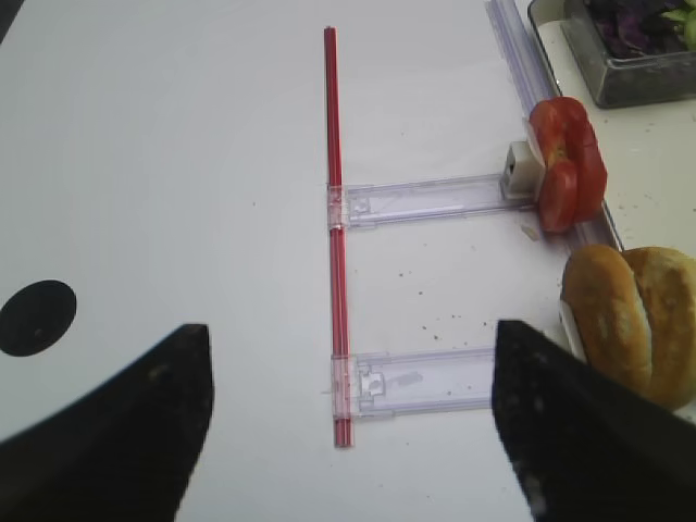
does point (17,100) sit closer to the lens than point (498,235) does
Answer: No
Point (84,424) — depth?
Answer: 7.6 centimeters
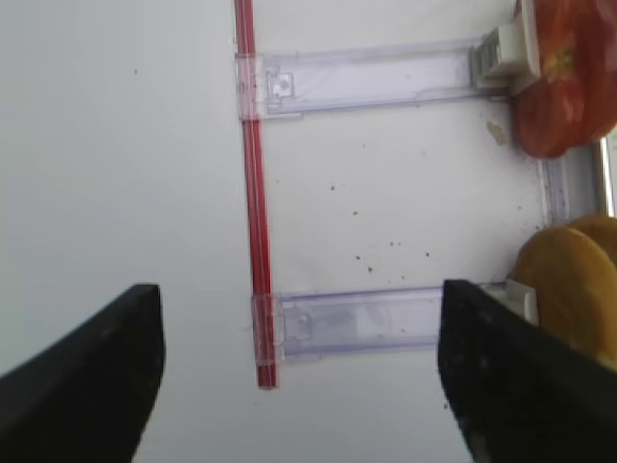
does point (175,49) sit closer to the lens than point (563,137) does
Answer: No
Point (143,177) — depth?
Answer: 30.3 centimeters
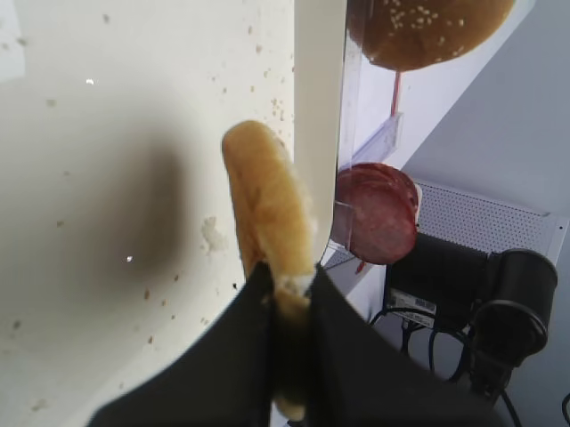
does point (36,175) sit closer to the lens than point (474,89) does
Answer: Yes
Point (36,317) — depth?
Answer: 13.3 centimeters
